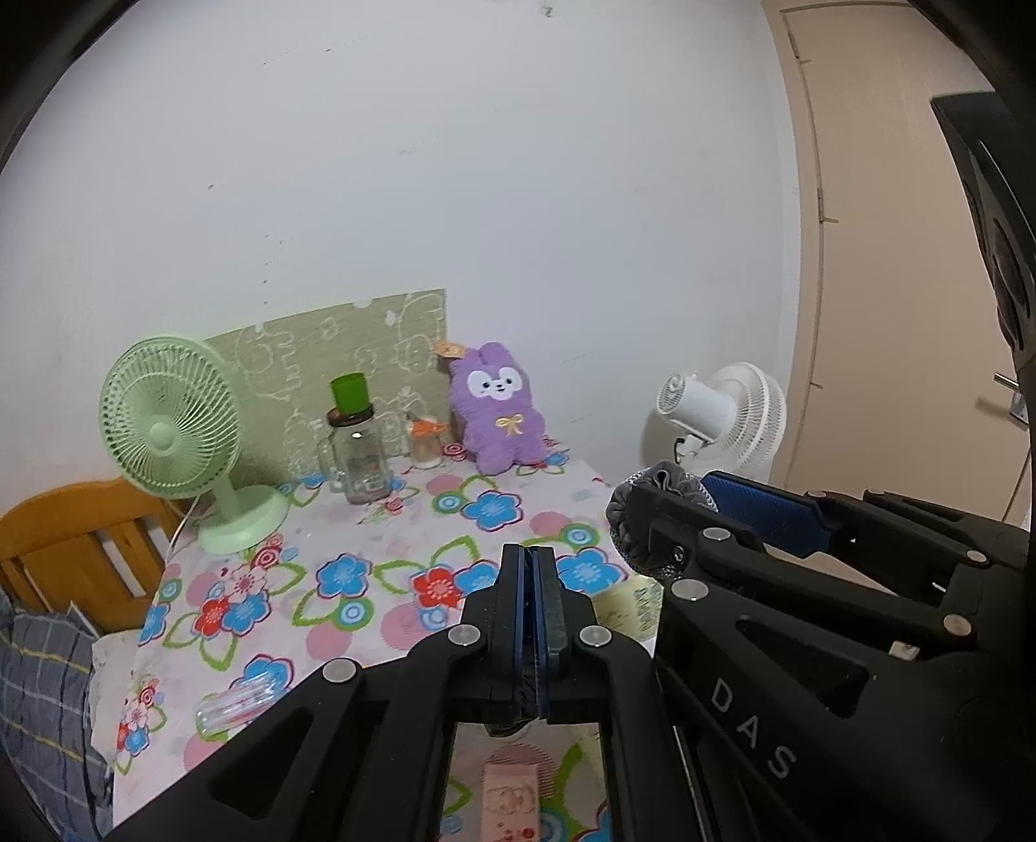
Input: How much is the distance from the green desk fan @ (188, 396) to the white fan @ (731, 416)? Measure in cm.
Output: 90.7
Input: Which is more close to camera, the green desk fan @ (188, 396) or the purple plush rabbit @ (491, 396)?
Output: green desk fan
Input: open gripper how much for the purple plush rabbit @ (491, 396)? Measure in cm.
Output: 11.7
